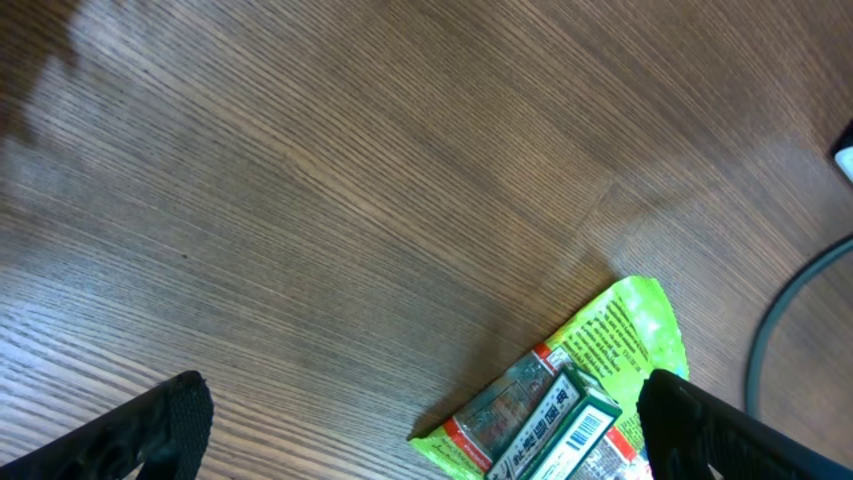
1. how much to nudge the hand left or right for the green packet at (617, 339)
right: 11.9 cm
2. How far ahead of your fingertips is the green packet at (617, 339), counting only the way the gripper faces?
around 14.5 cm
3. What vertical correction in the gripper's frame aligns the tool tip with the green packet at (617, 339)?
down: 10.1 cm
